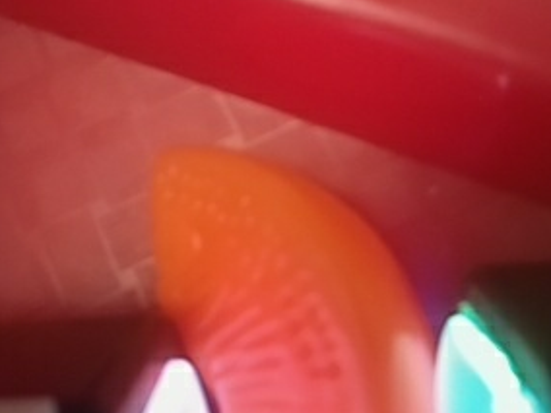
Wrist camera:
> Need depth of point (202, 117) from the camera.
7.1 cm.
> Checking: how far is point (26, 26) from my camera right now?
7.4 cm.
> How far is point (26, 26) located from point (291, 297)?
4.4 cm.
